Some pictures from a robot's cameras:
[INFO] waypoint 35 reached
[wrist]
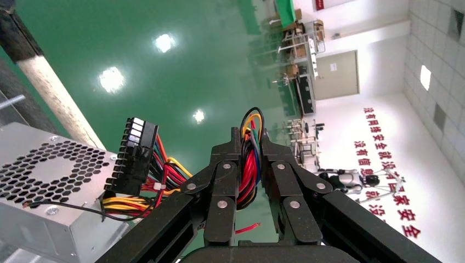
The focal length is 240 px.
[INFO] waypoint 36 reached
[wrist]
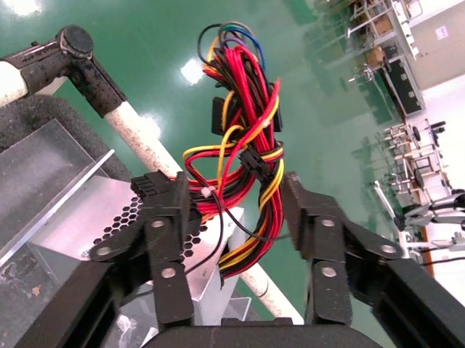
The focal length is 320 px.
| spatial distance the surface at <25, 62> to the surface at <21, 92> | 2 centimeters. |
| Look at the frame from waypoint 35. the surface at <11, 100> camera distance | 31 centimeters. |
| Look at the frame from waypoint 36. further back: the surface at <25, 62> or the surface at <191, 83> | The surface at <191, 83>. |
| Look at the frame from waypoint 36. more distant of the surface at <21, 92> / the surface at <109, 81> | The surface at <109, 81>. |
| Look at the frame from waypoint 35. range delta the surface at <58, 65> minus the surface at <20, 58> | 85 centimeters. |
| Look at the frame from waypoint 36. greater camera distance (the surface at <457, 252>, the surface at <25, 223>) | The surface at <457, 252>. |
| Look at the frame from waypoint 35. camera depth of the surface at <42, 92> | 29 centimeters. |
